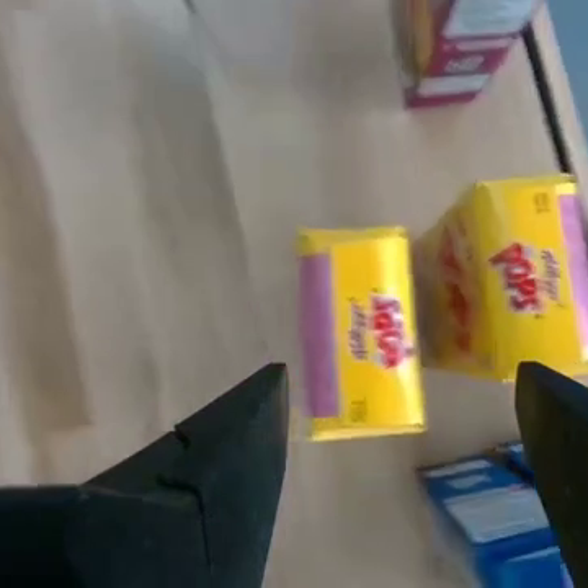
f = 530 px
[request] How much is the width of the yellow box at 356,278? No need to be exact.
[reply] About 4 cm.
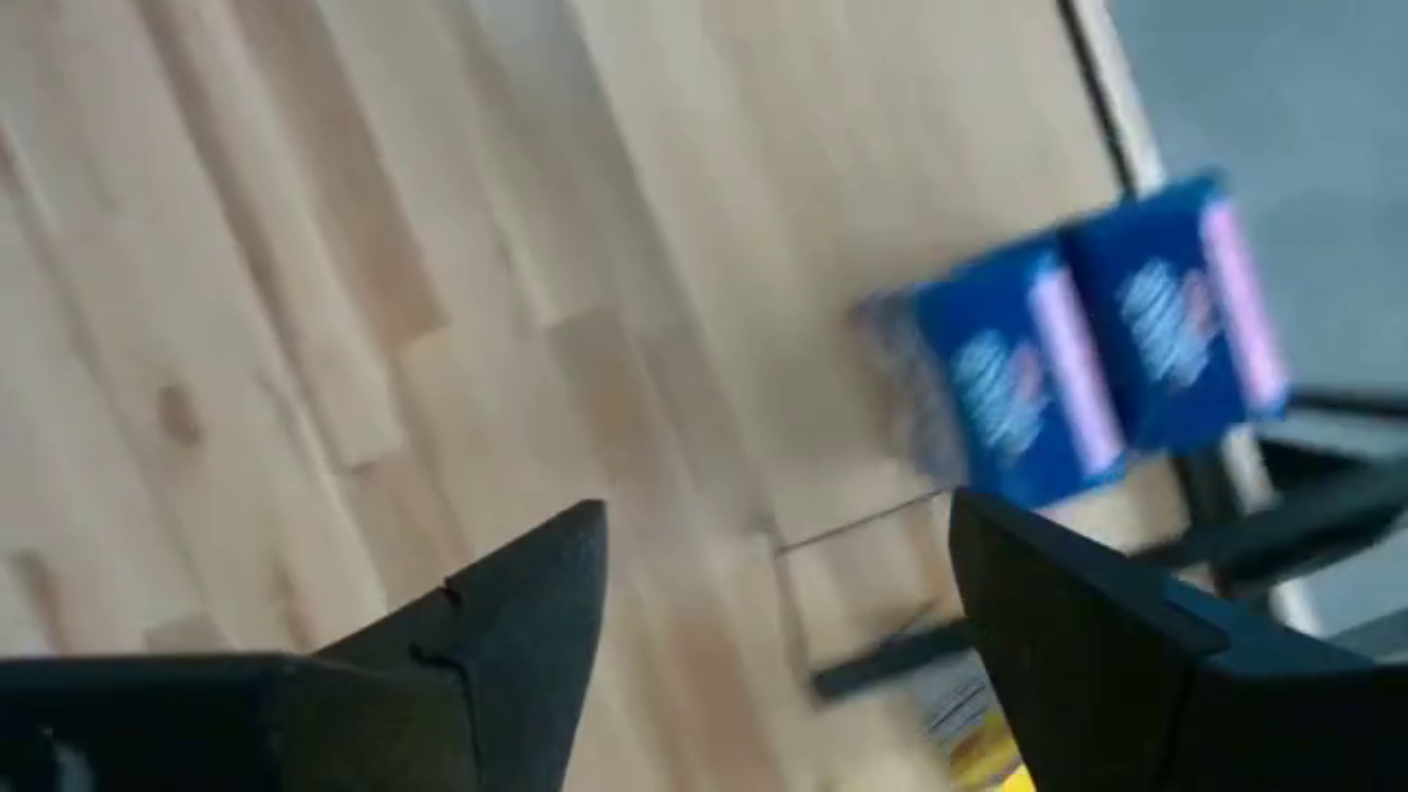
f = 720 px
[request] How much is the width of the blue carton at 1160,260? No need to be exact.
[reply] About 5 cm.
